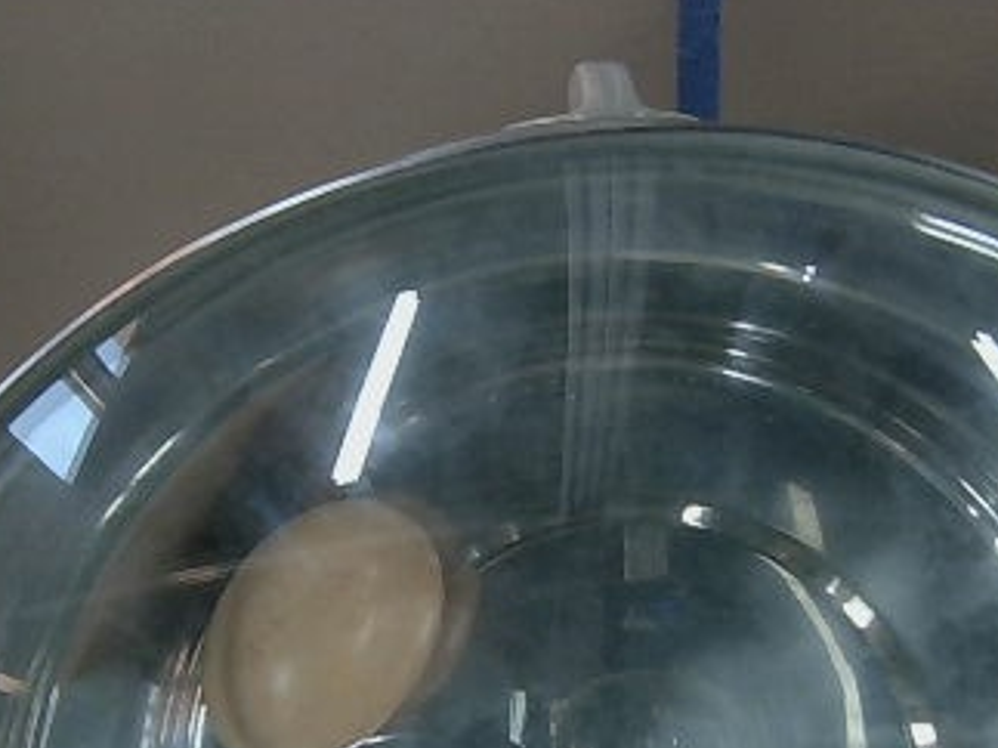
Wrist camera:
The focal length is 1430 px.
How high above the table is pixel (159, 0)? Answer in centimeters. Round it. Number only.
0

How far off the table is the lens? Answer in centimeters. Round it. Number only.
35

